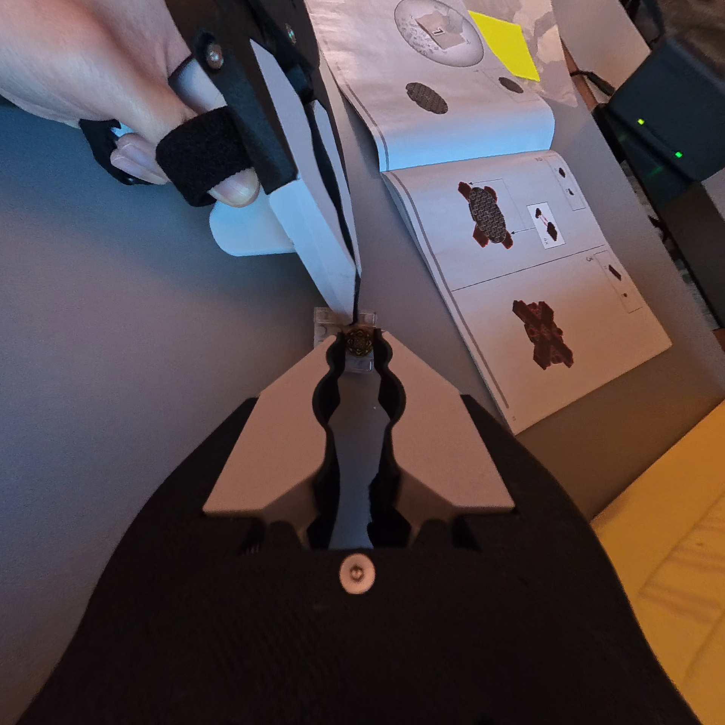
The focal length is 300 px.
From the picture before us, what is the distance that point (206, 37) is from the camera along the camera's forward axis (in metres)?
0.089

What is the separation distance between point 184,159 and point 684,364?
0.354 m

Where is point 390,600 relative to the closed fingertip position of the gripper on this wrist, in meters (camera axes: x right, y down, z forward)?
(0.006, 0.050, -0.106)

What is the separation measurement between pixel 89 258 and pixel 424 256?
18.5 cm

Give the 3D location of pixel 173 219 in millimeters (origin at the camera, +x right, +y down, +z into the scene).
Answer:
(-104, -78, 167)

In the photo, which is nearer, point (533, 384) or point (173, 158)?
point (173, 158)

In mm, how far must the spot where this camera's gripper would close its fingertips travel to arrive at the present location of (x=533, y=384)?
124

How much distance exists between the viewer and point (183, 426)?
0.463ft

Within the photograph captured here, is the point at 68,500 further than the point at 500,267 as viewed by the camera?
No

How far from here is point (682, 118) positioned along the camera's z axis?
291 mm

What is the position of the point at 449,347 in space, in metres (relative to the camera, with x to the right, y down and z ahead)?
(0.055, -0.009, 0.190)

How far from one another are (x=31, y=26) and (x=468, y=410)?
0.182m

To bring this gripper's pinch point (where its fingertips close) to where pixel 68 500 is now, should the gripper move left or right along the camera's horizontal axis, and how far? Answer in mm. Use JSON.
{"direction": "left", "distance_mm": 117}

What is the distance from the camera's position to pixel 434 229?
20.9 centimetres

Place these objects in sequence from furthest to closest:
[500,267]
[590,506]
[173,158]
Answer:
[500,267] > [590,506] > [173,158]

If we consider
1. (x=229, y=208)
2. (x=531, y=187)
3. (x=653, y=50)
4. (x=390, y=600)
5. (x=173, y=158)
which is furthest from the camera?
(x=653, y=50)

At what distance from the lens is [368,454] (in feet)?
0.524

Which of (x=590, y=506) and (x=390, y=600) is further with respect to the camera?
(x=590, y=506)

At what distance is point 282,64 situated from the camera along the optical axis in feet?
0.415

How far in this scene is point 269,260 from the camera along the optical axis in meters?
0.175

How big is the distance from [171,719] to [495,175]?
307mm

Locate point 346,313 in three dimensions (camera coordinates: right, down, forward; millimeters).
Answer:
(-8, -23, 145)

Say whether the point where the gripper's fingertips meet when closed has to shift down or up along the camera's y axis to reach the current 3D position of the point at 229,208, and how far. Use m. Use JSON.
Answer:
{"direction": "up", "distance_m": 0.054}

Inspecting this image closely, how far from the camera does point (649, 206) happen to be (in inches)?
11.67

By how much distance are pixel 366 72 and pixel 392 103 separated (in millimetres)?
39

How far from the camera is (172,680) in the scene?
40 mm

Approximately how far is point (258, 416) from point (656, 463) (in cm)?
25.7
